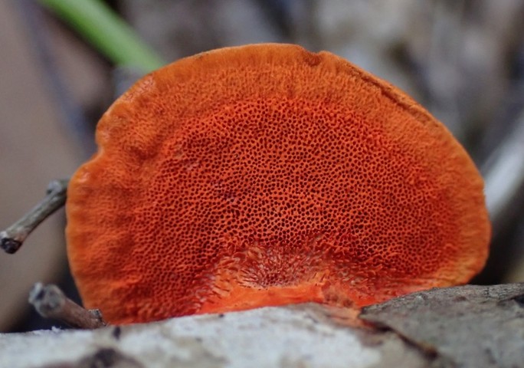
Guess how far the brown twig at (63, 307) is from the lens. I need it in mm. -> 57 mm, roughly.
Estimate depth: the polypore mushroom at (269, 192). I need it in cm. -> It's 7.0 cm away.
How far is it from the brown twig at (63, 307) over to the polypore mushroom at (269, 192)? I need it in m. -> My estimate is 0.020 m.
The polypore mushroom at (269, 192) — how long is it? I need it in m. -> around 0.033 m
